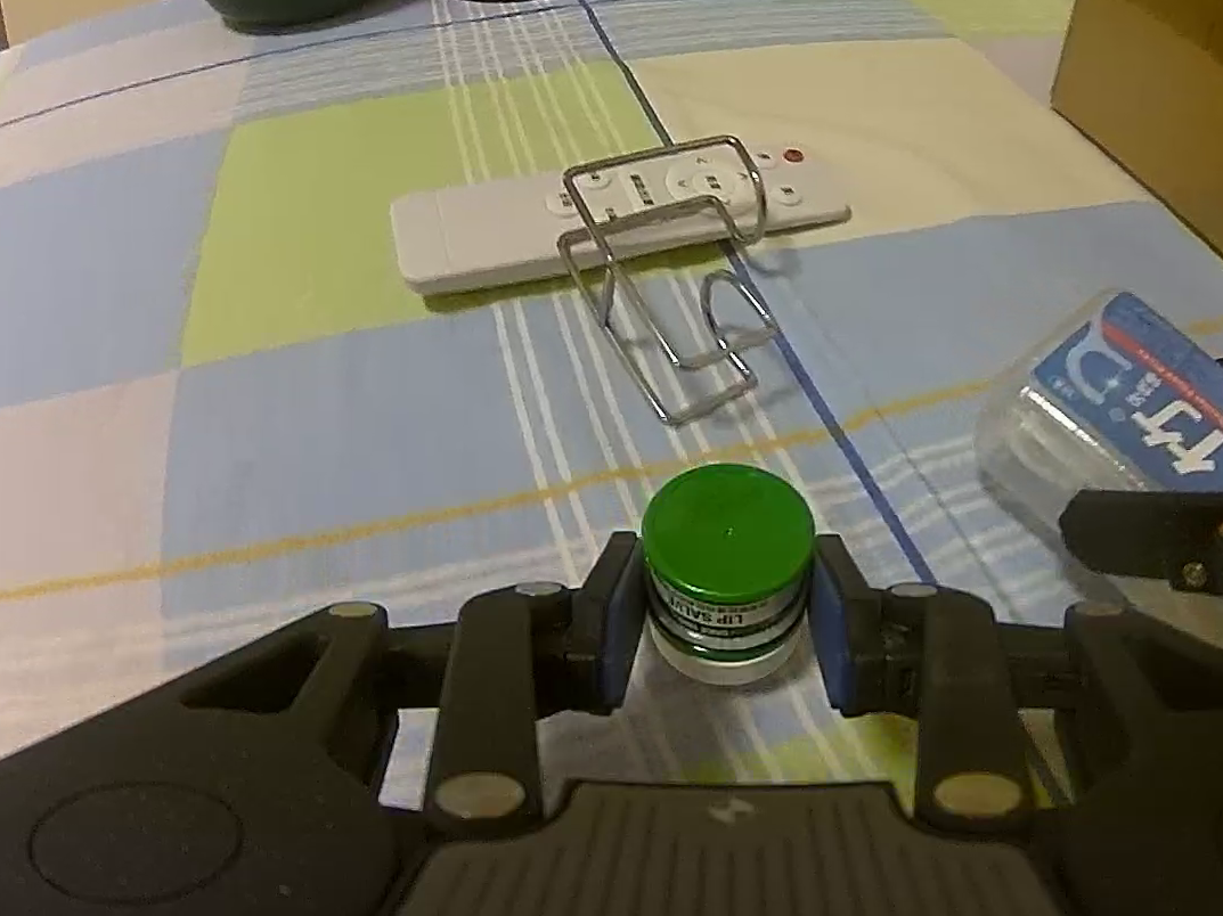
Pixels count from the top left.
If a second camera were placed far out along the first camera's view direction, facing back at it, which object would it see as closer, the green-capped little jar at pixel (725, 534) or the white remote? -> the white remote
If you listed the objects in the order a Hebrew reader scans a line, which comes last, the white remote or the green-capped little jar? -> the white remote
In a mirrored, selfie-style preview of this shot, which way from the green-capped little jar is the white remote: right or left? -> right
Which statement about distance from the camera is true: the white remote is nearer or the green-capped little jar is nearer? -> the green-capped little jar is nearer
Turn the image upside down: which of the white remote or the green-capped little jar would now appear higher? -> the green-capped little jar
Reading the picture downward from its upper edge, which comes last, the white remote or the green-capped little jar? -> the green-capped little jar
